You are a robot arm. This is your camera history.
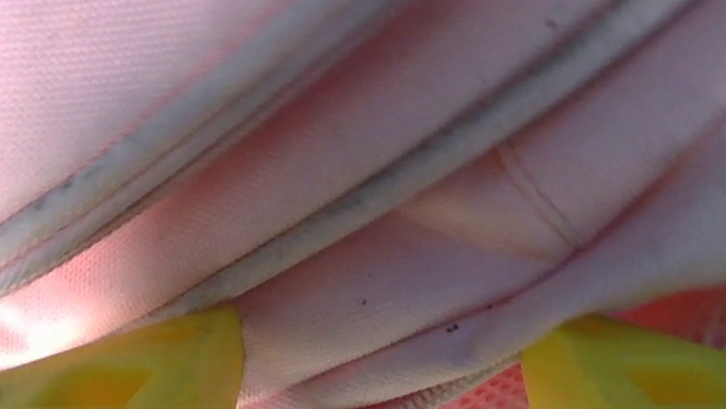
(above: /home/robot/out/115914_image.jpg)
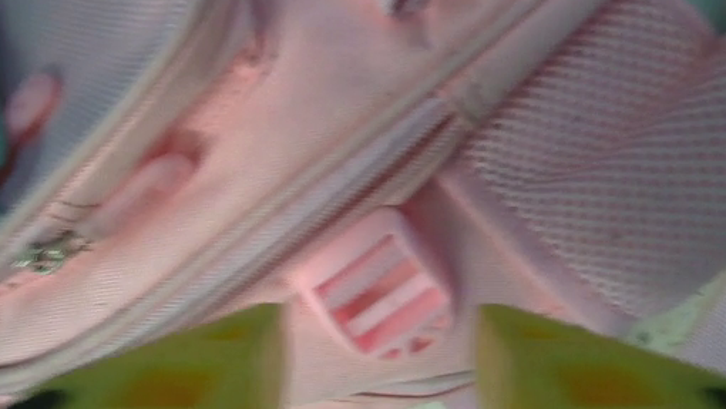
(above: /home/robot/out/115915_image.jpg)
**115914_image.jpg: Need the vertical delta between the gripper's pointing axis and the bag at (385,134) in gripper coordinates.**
Up by 35 mm

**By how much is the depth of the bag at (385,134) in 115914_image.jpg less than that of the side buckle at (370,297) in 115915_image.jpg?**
65 mm

